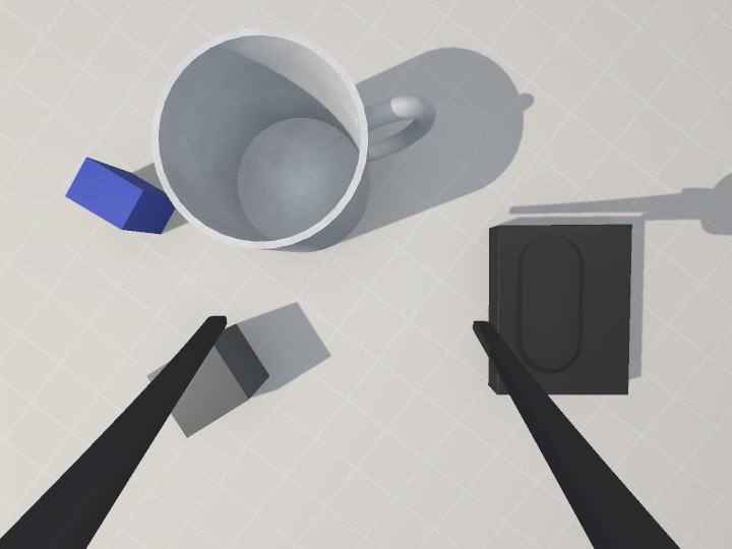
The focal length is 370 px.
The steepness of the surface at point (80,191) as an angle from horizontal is 0 degrees.
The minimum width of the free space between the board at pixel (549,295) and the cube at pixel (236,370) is 14.3 centimetres.
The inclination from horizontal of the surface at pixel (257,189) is 0 degrees.
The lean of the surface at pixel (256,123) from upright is 0 degrees.
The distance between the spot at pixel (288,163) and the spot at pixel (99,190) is 10.5 centimetres.
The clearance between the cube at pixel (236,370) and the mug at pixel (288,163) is 5.7 centimetres.
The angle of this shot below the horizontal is 87 degrees.
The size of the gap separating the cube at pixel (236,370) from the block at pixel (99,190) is 7.5 centimetres.
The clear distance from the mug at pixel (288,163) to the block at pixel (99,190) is 3.7 centimetres.
